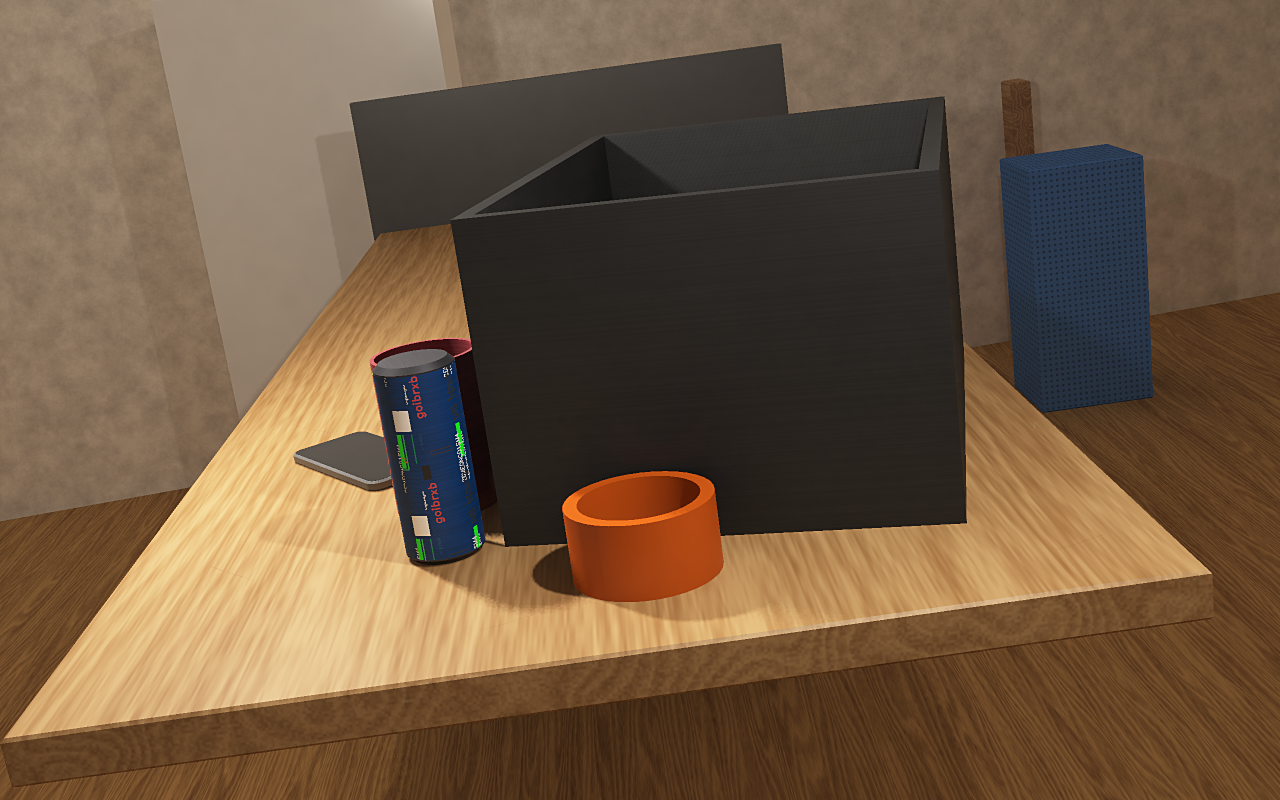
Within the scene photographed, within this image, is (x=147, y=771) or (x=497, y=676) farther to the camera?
(x=147, y=771)

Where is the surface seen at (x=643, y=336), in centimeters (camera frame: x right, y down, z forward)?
(0.2, -4.0, 94.7)

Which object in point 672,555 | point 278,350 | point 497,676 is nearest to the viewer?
point 497,676

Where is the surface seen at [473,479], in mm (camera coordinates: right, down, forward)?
(-109, 52, 997)

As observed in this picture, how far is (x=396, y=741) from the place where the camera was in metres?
2.460

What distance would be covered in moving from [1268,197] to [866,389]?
3815 mm

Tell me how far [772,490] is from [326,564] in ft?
1.002

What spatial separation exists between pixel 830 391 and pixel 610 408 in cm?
14.0

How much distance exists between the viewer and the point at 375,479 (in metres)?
1.162

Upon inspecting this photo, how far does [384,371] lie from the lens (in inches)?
37.85

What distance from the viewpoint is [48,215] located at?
3.746m

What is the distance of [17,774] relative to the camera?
83.2 cm

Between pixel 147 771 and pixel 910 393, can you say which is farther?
pixel 147 771

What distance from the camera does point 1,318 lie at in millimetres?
3787

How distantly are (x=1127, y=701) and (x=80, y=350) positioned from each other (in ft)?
8.908

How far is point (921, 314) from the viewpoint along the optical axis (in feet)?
2.980

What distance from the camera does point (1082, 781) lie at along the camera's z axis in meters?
2.081
